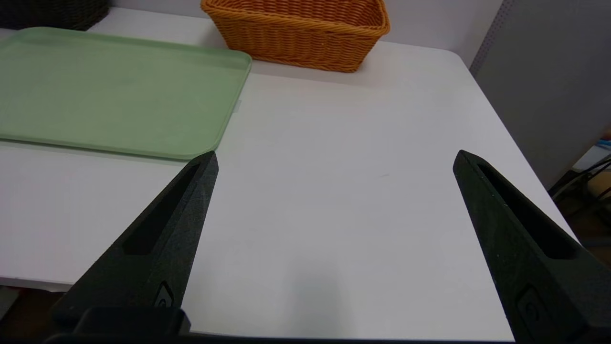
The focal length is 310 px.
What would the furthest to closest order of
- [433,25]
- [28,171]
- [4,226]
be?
[433,25] → [28,171] → [4,226]

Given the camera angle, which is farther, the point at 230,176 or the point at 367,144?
the point at 367,144

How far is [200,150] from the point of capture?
1.160 ft

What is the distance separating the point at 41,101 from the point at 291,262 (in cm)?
37.7

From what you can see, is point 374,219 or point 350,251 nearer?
point 350,251

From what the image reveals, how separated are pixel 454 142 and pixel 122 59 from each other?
503 millimetres

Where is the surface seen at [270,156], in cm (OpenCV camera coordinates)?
(-4.4, -2.0, 36.1)

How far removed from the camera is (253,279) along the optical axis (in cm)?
25.6

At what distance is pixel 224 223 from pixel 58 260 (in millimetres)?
132

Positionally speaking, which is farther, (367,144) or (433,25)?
(433,25)

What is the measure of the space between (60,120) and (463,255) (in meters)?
0.467

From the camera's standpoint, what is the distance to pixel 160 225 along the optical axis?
0.085 meters

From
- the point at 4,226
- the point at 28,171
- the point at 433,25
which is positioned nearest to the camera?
the point at 4,226

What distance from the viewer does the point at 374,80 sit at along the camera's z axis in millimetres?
520

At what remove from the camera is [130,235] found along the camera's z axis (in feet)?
0.252

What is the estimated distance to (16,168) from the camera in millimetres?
308

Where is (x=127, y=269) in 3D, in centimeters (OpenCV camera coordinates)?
(-4.0, 2.1, 6.8)

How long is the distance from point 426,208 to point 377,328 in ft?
0.463

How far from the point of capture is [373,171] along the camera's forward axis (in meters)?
0.360

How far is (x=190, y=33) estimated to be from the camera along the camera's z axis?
572 millimetres

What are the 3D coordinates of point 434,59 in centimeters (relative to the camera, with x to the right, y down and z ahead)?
(25.0, -22.8, 61.1)

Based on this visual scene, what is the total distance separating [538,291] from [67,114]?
0.467 metres

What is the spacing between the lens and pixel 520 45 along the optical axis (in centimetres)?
66.1
